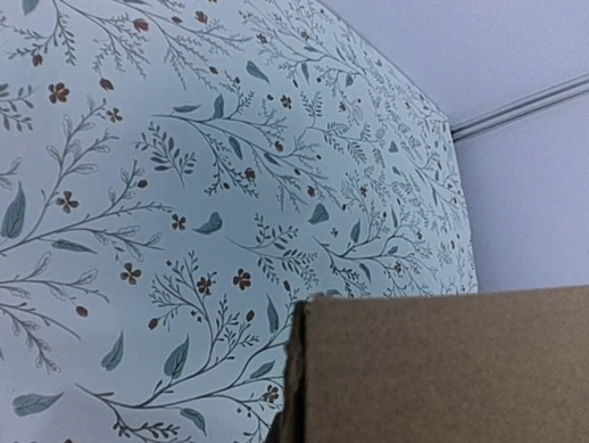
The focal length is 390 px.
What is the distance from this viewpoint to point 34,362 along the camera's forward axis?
0.178 meters

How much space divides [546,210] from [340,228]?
51.5 centimetres

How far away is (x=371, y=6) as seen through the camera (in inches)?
21.04

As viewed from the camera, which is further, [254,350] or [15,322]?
[254,350]

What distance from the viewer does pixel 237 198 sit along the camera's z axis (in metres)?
0.320

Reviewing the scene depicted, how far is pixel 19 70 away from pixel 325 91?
0.345 meters

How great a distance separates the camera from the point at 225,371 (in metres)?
0.269

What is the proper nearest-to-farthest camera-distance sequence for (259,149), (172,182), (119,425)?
(119,425)
(172,182)
(259,149)

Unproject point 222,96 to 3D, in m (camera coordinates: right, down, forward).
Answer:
(-0.066, -0.114, 0.337)

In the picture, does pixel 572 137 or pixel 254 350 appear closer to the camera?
pixel 254 350

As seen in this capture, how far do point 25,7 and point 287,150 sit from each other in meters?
0.273

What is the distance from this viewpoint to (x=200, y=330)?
26.4cm

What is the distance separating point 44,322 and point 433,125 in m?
0.718

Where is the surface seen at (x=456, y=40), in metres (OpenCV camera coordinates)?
(0.282, -0.319, 0.591)

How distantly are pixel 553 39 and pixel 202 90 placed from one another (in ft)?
2.104

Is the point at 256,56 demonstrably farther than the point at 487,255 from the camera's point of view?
No

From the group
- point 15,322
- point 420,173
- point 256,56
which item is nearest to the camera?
point 15,322

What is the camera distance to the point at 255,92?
0.369 meters

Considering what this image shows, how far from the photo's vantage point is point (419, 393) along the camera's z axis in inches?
1.99

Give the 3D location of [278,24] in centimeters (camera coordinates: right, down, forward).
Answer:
(-2.1, -23.8, 43.0)

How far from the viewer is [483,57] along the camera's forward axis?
62.3 centimetres

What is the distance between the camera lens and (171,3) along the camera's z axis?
0.317m

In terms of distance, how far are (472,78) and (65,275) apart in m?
0.750
